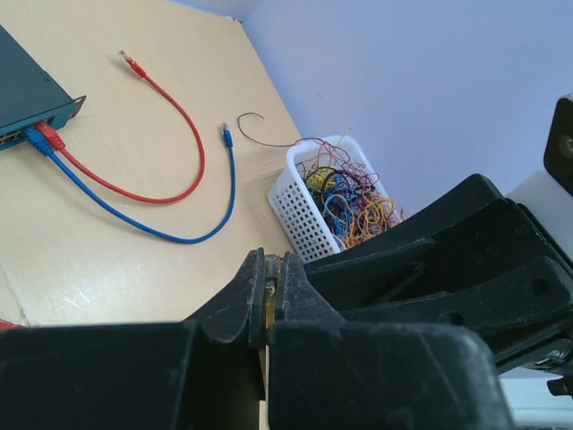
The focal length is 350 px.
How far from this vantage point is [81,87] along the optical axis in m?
0.448

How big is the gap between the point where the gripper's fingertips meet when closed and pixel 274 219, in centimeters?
46.2

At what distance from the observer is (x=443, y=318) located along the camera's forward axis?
0.465ft

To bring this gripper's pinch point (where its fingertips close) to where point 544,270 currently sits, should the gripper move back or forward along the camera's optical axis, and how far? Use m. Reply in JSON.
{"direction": "back", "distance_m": 0.020}

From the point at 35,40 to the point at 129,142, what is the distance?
0.525ft

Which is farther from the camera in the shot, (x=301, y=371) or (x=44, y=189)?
(x=44, y=189)

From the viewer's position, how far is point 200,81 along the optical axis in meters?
0.621

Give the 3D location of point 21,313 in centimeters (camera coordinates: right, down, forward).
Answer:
(-24.2, 8.4, 31.2)

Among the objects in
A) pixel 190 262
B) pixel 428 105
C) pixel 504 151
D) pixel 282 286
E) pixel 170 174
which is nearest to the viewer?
pixel 282 286

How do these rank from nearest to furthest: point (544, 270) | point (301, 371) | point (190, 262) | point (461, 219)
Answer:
point (301, 371) → point (544, 270) → point (461, 219) → point (190, 262)

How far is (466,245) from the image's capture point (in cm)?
16.9

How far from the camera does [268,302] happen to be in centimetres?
9.2

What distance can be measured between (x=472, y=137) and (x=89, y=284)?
0.641 metres

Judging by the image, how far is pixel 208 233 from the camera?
1.631ft

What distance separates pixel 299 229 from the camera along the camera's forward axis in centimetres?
57.7

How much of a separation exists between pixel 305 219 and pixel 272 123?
0.274m

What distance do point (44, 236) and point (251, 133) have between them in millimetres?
401

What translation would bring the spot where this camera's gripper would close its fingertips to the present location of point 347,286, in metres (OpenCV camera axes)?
(0.036, 0.017, 0.028)

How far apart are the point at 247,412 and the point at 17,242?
1.195 ft

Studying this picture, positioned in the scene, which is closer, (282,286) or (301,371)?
(301,371)

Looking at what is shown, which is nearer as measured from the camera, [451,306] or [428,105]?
[451,306]

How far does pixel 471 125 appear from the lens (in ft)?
2.054

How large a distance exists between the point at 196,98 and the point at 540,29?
1.834ft

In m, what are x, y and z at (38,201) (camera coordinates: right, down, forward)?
(-0.260, -0.020, 0.360)

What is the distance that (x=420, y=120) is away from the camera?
0.670 m

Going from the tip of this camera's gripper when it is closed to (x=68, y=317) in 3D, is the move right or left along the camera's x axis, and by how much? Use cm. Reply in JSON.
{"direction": "left", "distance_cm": 20.9}

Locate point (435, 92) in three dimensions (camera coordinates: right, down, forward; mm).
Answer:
(271, -235, 643)
